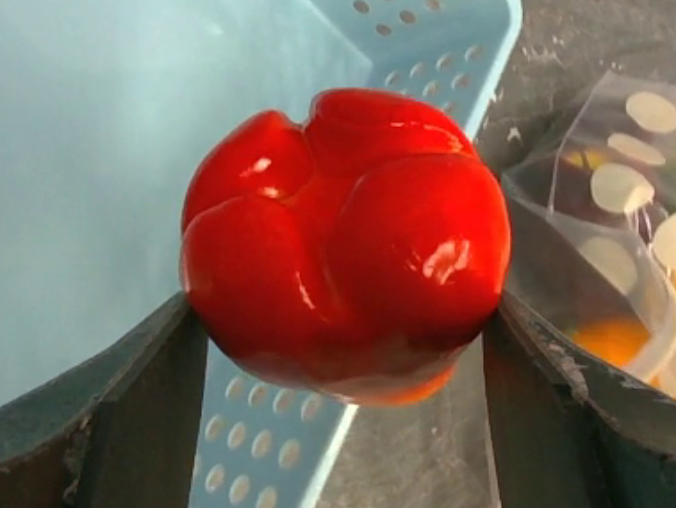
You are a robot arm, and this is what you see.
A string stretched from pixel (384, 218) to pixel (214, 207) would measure 3.2cm.
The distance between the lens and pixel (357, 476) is 30.8cm.
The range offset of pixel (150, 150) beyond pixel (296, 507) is 6.3cm.
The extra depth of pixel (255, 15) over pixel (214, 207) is 16.2cm.
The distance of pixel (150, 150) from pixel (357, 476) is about 16.4cm.
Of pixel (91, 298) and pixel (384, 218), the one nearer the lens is pixel (384, 218).
